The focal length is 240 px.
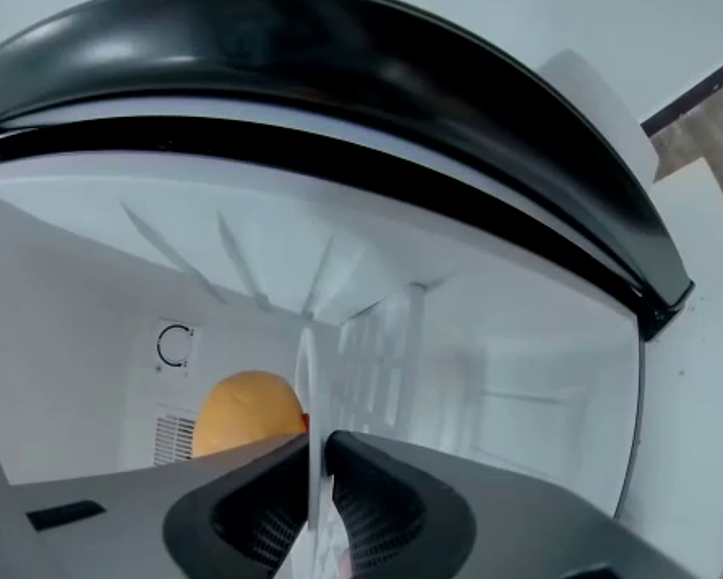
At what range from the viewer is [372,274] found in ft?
0.381

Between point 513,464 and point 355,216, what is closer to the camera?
point 355,216

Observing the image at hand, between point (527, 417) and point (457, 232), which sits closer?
point (457, 232)

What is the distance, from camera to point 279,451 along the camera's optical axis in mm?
76

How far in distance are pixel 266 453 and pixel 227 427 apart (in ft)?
0.127

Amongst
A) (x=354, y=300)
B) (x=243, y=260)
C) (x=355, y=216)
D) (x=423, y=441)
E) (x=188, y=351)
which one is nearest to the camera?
(x=355, y=216)

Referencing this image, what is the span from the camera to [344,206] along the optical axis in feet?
0.237

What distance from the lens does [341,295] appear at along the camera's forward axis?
152 millimetres

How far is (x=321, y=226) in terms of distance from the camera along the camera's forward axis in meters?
0.082

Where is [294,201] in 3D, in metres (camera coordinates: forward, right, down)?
(0.070, -0.020, -0.027)

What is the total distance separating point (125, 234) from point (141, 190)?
0.146ft

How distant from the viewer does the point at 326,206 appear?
0.072 m

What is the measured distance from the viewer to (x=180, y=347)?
0.205 meters

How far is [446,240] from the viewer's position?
3.23 inches

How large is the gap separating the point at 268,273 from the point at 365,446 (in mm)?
97

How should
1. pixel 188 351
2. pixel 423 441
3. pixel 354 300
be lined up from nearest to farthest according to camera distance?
1. pixel 354 300
2. pixel 188 351
3. pixel 423 441

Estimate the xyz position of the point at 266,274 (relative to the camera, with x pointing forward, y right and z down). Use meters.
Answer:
(0.129, -0.052, -0.009)

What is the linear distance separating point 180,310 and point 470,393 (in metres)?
0.330

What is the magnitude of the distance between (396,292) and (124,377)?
276mm

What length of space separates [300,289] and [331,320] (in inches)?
3.09

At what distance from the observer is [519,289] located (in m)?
0.109

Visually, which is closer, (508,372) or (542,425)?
(542,425)

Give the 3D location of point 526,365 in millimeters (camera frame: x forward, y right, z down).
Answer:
(205, 156, 68)
